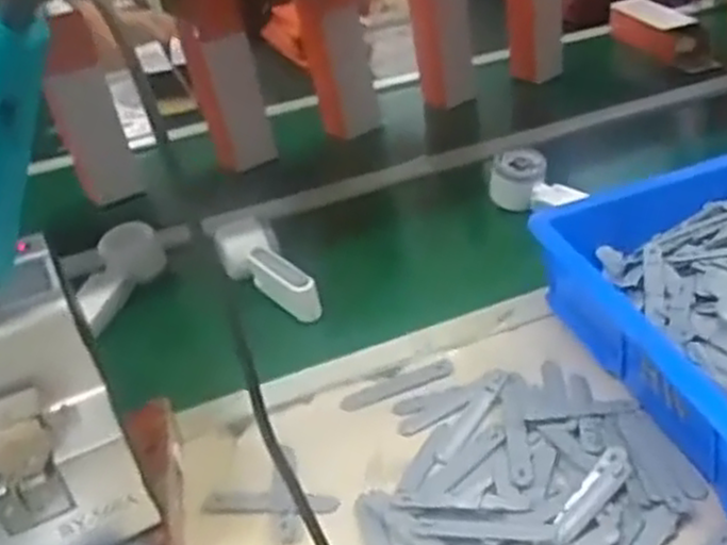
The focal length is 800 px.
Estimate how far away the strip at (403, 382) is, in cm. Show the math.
Edges: (341, 404), (452, 364)
Real size: about 9.9 cm
Apparent size = sqrt((452 - 341)^2 + (404 - 364)^2) = 118 px
Distance from the camera = focal length * real size / apparent size = 800 * 9.9 / 118 = 67.1 cm
